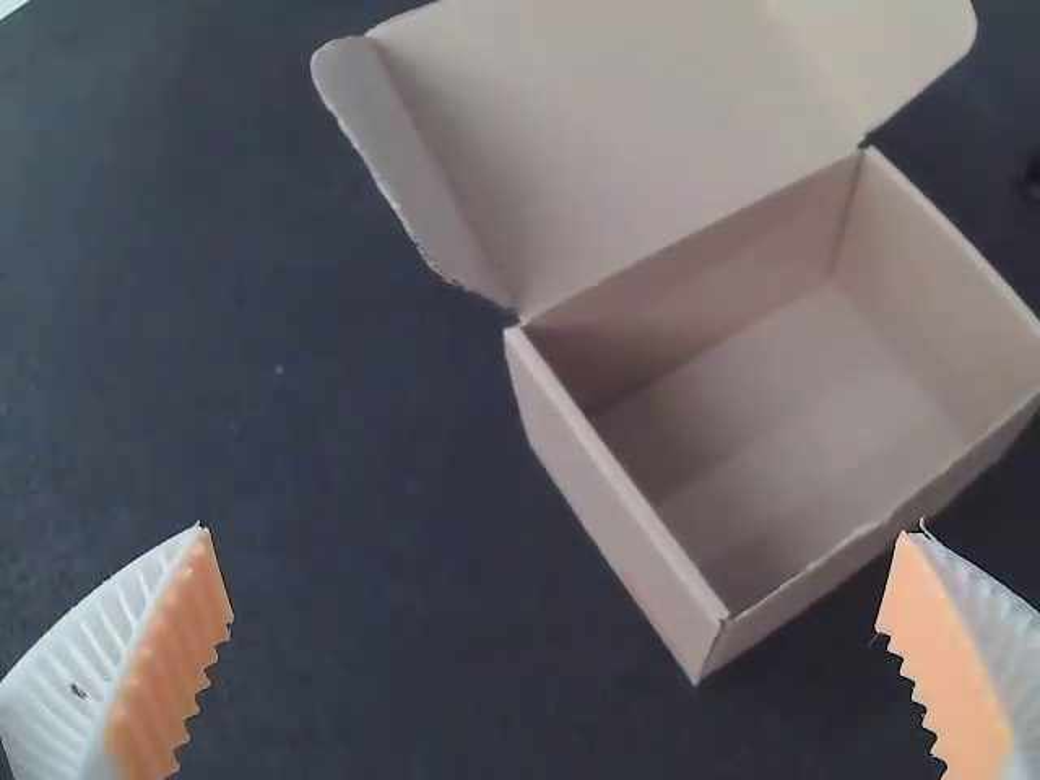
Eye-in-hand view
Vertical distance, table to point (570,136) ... 11.4 cm
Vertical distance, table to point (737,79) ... 11.1 cm
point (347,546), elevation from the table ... 0.0 cm
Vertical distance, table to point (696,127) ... 10.5 cm
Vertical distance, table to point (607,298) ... 7.7 cm
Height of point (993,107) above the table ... 0.0 cm
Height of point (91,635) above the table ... 24.7 cm
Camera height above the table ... 34.3 cm
